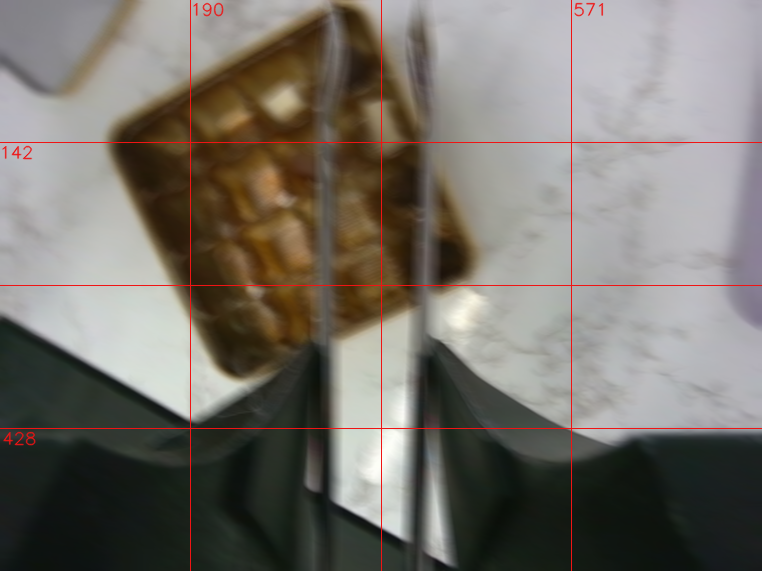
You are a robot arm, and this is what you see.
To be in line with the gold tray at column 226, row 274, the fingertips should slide 10.2 cm to the left.
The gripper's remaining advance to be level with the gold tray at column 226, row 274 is 13.5 cm.
